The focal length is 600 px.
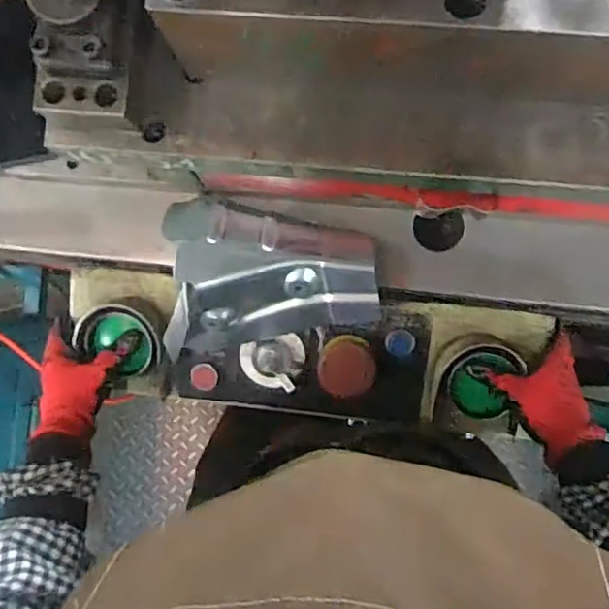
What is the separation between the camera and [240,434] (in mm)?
782

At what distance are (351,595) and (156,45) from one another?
404 millimetres

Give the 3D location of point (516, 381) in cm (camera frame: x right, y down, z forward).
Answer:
(19.8, 7.2, 56.1)

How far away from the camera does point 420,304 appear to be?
24.01 inches

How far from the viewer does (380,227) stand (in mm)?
595

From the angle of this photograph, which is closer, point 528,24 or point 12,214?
point 528,24

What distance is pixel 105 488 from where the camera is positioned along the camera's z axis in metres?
0.811

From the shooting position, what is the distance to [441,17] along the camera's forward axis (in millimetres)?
373

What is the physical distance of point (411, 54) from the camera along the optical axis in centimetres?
45.5

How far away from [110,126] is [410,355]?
35.6 centimetres

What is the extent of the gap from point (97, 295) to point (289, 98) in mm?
299

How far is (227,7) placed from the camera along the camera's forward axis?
0.388 metres

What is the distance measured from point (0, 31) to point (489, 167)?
470mm

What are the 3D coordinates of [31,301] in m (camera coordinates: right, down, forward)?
(-0.482, -0.006, 1.058)

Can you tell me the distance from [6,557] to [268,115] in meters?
0.387

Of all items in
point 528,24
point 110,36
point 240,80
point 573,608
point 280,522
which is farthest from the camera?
point 240,80

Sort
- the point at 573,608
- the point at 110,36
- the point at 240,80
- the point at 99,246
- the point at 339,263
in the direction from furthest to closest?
1. the point at 99,246
2. the point at 339,263
3. the point at 240,80
4. the point at 110,36
5. the point at 573,608

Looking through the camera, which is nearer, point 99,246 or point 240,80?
point 240,80

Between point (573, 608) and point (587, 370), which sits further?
point (587, 370)

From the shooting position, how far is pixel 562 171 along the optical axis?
0.460 metres

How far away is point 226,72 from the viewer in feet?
1.552

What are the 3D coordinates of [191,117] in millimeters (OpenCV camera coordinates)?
(-91, -150, 482)

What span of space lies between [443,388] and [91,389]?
342 millimetres
